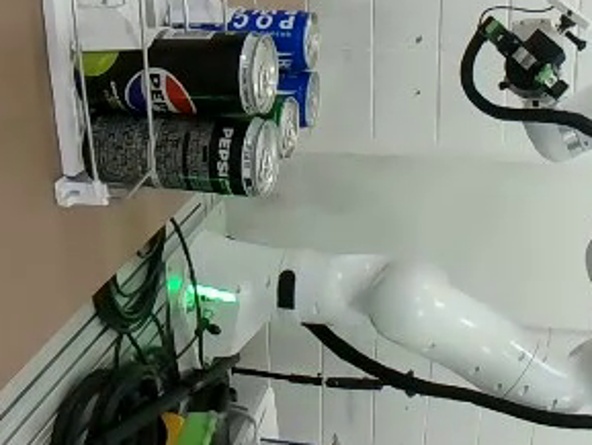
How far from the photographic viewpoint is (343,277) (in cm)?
105.7

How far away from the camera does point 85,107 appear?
0.50m

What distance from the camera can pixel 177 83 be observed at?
0.48 metres

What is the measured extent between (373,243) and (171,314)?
3.596 ft

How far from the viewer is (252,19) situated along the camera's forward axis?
62.6 cm

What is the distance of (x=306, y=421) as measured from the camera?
2430mm

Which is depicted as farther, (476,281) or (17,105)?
(476,281)

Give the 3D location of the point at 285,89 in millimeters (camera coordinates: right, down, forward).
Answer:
(-9, -114, 628)

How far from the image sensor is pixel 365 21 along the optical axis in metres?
1.94

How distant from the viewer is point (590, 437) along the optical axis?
2.17m

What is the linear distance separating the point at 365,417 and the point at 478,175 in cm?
90.4

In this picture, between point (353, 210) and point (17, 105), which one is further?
point (353, 210)

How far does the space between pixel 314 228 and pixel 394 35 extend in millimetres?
592

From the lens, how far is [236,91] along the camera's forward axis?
0.47 metres

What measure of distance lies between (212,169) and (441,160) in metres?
1.55

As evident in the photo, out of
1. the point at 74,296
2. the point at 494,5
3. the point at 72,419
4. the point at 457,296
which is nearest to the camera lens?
the point at 74,296

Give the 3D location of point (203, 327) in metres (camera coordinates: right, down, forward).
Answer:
(-0.137, 0.156, 1.090)

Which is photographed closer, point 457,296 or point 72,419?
point 72,419

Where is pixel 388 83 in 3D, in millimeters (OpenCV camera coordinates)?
(251, -380, 1990)

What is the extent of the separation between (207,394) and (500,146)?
3.758ft

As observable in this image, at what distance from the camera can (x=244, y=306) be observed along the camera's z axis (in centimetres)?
108.3

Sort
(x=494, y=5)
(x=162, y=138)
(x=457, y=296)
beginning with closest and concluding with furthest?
(x=162, y=138), (x=457, y=296), (x=494, y=5)

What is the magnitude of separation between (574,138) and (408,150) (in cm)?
101.3
